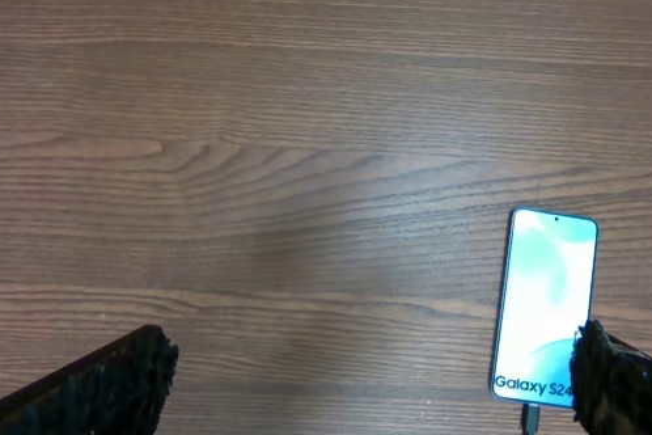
**Question:** Tell me the width of the phone in the real world. Use inches.
**Answer:** around 2.9in

**Question:** How long is the phone in actual size, in inches?
**Answer:** around 6.2in

